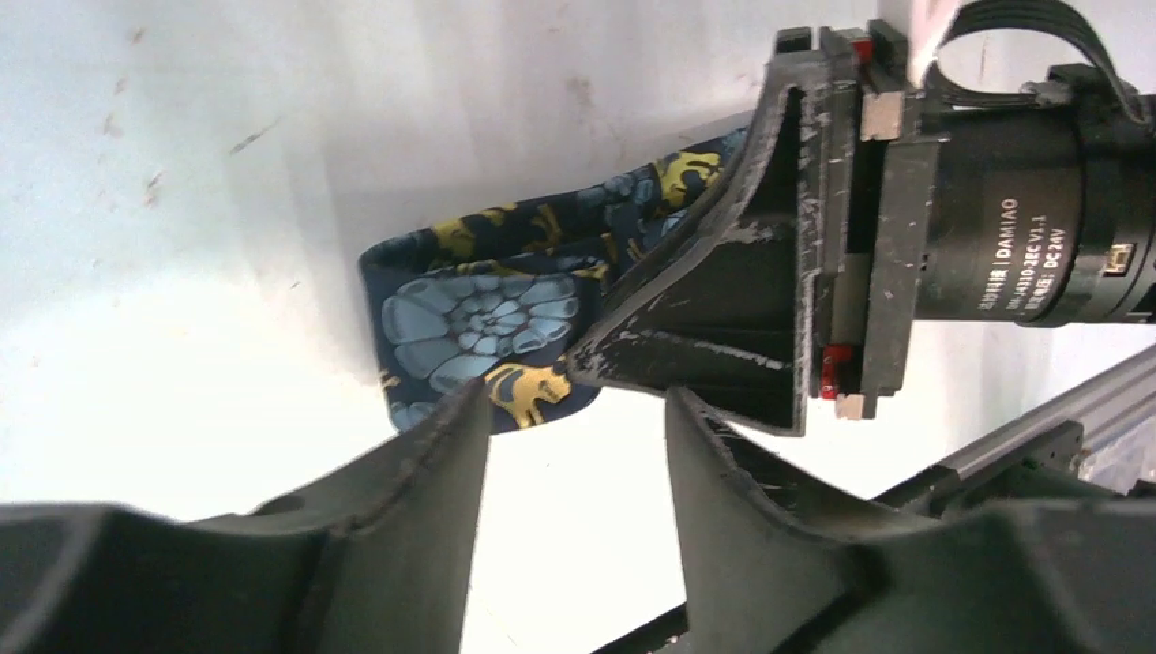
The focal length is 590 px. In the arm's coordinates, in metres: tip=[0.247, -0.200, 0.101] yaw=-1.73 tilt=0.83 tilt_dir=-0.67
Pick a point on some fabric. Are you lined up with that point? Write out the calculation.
Fabric: at (487, 285)
Spot straight below the gripper: (508, 360)
Gap right in the picture ≈ -0.006 m
Gap up in the picture ≈ 0.024 m
Picture right, in the arm's axes = (cos(yaw), sin(yaw)) = (cos(-1.73), sin(-1.73)) = (-0.159, -0.987)
Picture up, in the arm's axes = (-sin(yaw), cos(yaw)) = (0.987, -0.159)
Move = gap right · picture right + gap up · picture up = -0.006 · (-0.159, -0.987) + 0.024 · (0.987, -0.159) = (0.025, 0.002) m
Target = tip + move = (0.247, -0.200) + (0.025, 0.002) = (0.272, -0.198) m
Distance to move = √(0.025² + 0.002²) = 0.025 m
Lined up (within 0.02 m)? 0.025 ≥ 0.02, so no
